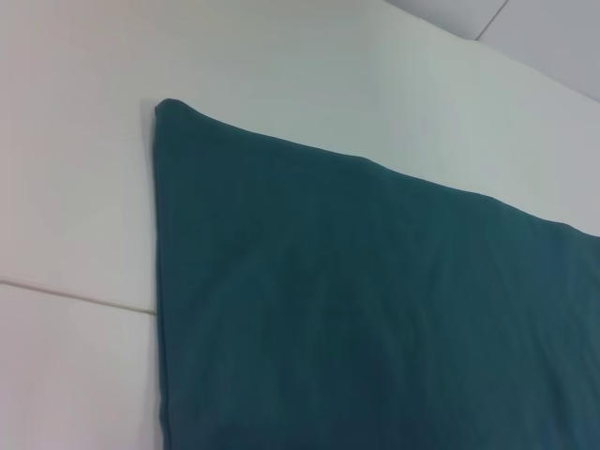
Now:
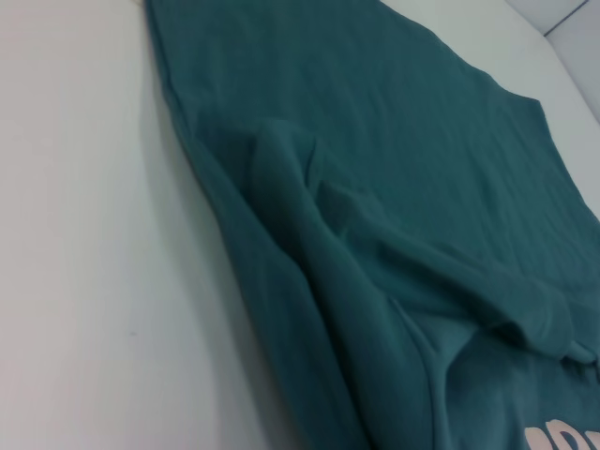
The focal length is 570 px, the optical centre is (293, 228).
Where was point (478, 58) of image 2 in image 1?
[555, 198]
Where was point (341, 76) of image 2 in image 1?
[374, 305]
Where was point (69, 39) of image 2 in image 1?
[64, 398]
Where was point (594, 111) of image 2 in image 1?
out of view
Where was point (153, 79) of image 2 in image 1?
[150, 410]
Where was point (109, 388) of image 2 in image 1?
out of view
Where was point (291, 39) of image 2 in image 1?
[315, 281]
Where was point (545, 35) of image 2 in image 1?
out of view
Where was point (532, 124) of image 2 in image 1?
out of view
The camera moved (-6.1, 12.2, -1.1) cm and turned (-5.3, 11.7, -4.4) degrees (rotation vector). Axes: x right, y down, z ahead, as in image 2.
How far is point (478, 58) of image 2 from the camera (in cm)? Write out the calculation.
In image 1: (555, 198)
Lens distortion: small
Corrected for the turn = (555, 198) rotated by (5.3, -11.7, 4.4) degrees = (429, 163)
Disparity in y = 163 − 58 = 105 px
Pixels from centre = 163 − 228 = -65 px
Depth = (focal length × move down − pixels from centre × move ahead) / disparity = (570 × 12.2 − (-65) × (-1.1)) / 105 = (6954 − 71.5) / 105 = 6882.5 / 105 = 65.5 cm
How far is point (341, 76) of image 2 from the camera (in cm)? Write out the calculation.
In image 1: (374, 305)
Lens distortion: small
Corrected for the turn = (374, 305) rotated by (5.3, -11.7, 4.4) degrees = (253, 253)
Disparity in y = 253 − 76 = 177 px
Pixels from centre = 253 − 228 = 25 px
Depth = (focal length × move down − pixels from centre × move ahead) / disparity = (570 × 12.2 − 25 × (-1.1)) / 177 = (6954 − (-27.5)) / 177 = 6981.5 / 177 = 39.4 cm
